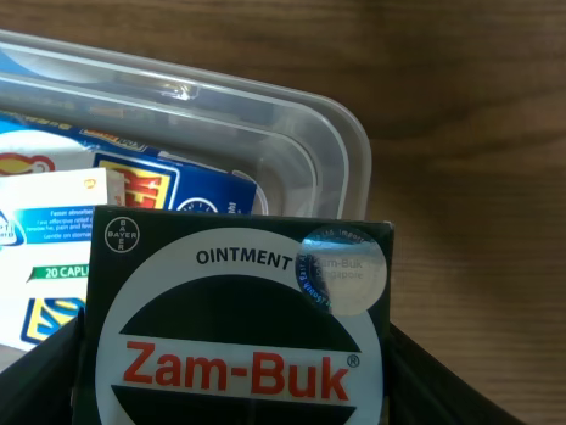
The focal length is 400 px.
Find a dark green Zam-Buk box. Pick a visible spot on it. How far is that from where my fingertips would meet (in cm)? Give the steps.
Where the fingertips would meet: pixel (229, 349), depth ≈ 9.5 cm
Dark green Zam-Buk box: pixel (237, 314), depth ≈ 7.7 cm
Ahead = object depth - fingertip depth = 7.7 - 9.5 = -1.8 cm
Right of the fingertips ≈ 0.2 cm
Down from the fingertips ≈ -1.3 cm
Distance = √(ahead² + right² + down²) = √((-1.8)² + 0.2² + (-1.3)²) = 2.2 cm
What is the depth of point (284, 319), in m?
0.077
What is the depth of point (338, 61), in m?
0.215
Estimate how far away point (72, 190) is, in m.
0.156
